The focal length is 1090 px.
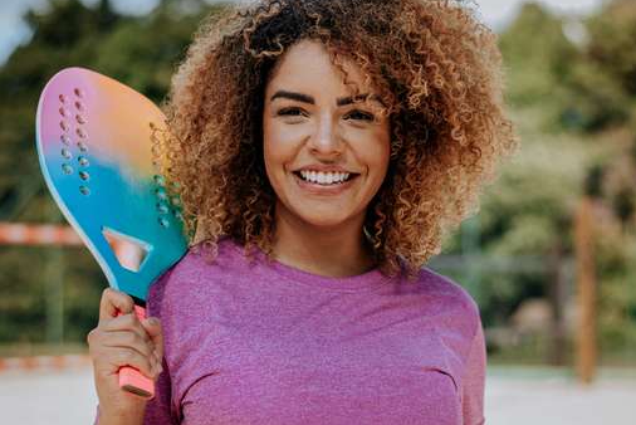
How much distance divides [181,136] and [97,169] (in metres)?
0.23

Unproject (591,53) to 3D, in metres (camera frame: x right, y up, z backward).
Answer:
(8.34, 4.85, -33.20)

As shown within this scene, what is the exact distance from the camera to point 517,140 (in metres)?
2.09

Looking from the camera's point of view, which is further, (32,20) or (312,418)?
(32,20)

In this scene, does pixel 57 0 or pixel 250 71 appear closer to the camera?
pixel 250 71

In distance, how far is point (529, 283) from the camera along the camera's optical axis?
30022 mm

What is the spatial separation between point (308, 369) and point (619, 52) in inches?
1270

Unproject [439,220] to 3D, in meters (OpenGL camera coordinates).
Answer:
(0.23, -0.02, -2.03)

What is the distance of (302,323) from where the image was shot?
5.43 feet

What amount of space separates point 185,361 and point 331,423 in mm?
240

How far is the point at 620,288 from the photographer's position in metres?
29.0

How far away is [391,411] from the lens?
5.25ft

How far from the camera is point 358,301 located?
1732 millimetres

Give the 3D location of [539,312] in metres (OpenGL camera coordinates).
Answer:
(6.29, -2.84, -30.70)

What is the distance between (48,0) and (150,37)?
537 centimetres

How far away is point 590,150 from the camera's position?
30.1 m

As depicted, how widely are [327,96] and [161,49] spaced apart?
92.8 feet

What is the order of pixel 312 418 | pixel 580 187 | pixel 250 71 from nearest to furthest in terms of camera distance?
pixel 312 418
pixel 250 71
pixel 580 187

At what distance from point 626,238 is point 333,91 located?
2933cm

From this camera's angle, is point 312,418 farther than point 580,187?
No

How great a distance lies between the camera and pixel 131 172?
1.79 m

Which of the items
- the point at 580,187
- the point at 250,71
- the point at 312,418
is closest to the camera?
the point at 312,418

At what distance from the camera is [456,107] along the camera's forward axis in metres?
1.98
